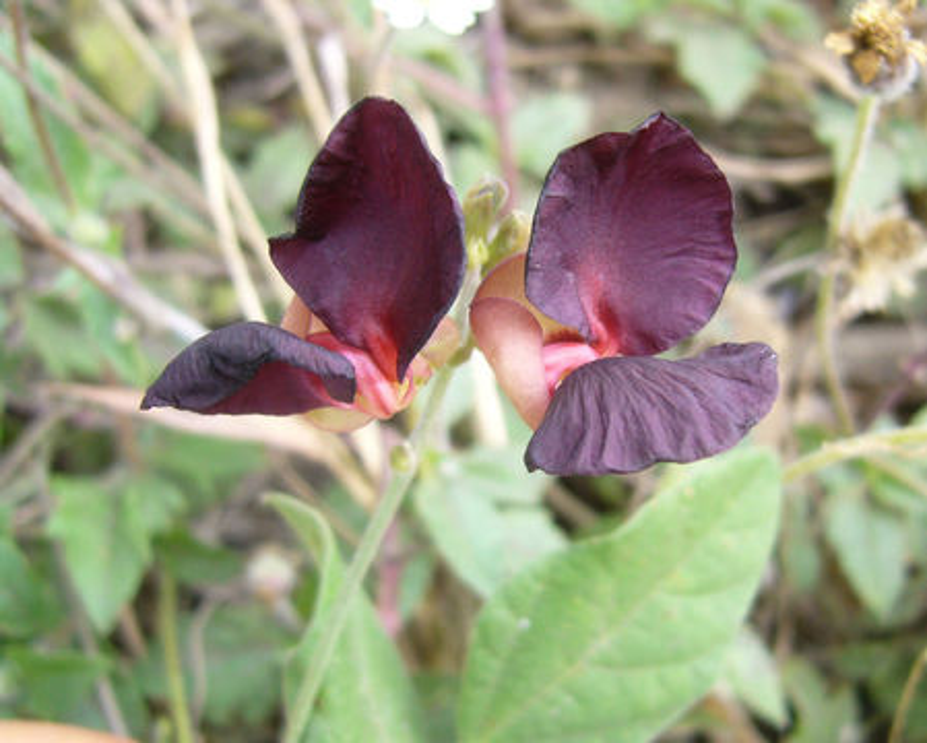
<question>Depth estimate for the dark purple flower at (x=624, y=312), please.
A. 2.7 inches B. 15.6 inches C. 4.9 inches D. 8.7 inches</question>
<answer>C</answer>
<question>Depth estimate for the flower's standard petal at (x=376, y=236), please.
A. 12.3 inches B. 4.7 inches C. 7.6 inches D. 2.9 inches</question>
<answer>B</answer>
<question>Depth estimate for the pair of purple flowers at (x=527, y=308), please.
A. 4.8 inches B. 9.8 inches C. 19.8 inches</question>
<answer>A</answer>
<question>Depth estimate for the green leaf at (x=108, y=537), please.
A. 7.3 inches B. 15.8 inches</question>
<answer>A</answer>
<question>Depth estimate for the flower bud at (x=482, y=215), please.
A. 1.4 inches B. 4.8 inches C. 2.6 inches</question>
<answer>B</answer>
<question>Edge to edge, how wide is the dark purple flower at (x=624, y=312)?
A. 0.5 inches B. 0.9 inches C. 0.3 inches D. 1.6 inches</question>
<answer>B</answer>
